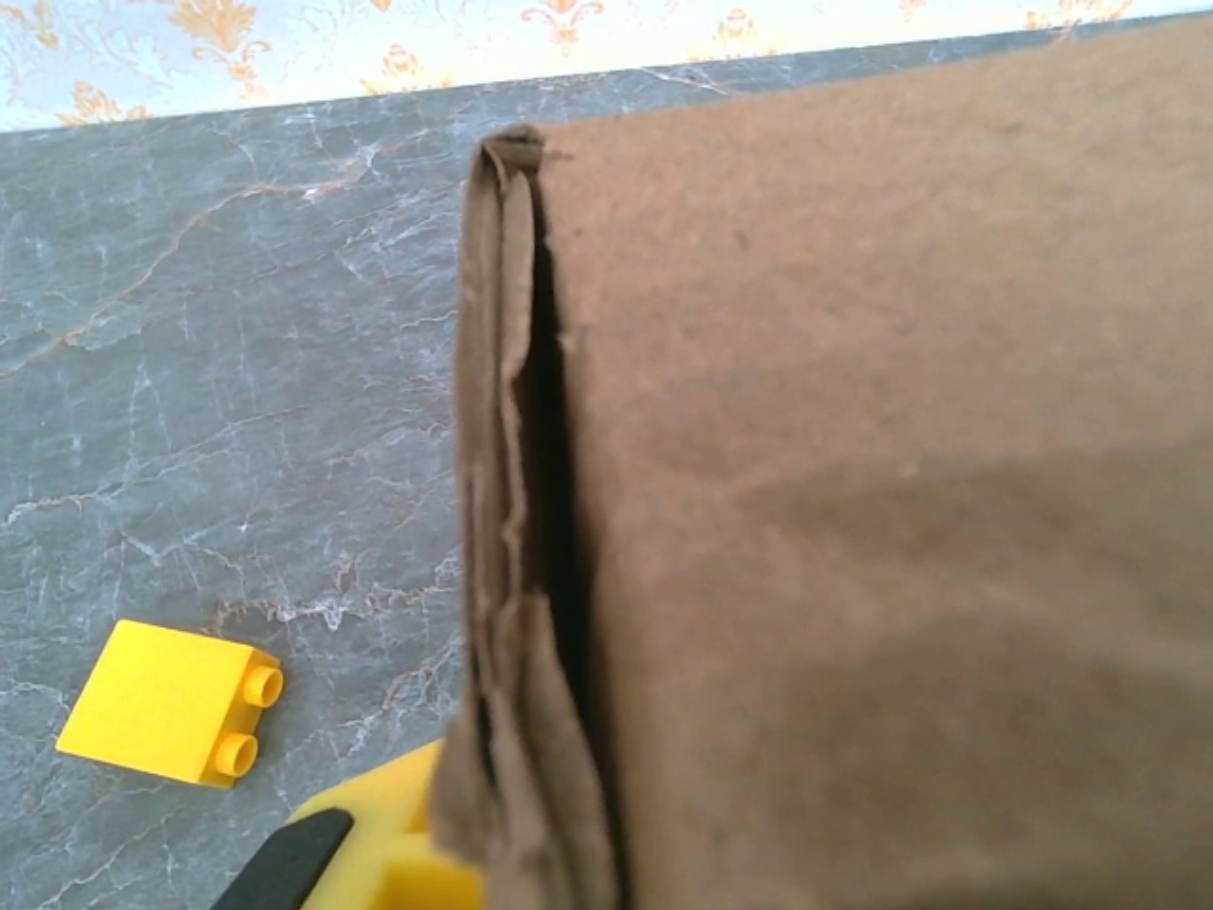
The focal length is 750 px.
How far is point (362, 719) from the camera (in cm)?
18.4
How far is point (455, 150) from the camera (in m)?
0.28
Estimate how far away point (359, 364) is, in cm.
23.7
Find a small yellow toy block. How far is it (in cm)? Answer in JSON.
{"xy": [171, 702], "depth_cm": 17.5}
